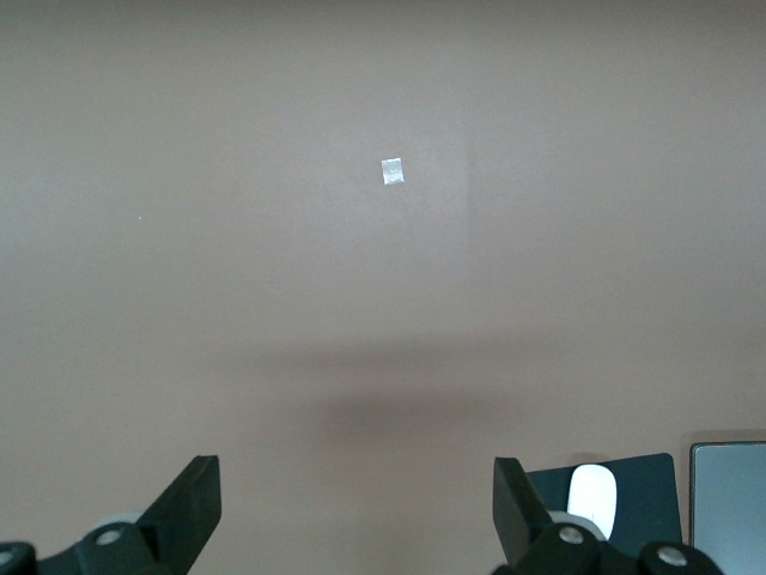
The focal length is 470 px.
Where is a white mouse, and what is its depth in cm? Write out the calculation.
Position in the image: (590, 498)
Edge pixels: (569, 497), (615, 503)
Size in pixels = √((615 − 569)² + (503 − 497)²) = 46 px
Real size ≈ 5.9 cm
Depth = focal length × real size ÷ size in pixels = 470 × 5.9 ÷ 46 = 60.3 cm
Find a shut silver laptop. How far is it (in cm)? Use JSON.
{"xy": [730, 503], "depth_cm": 59.3}
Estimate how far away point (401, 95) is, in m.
0.556
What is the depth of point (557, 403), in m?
0.595
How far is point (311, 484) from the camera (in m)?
0.622
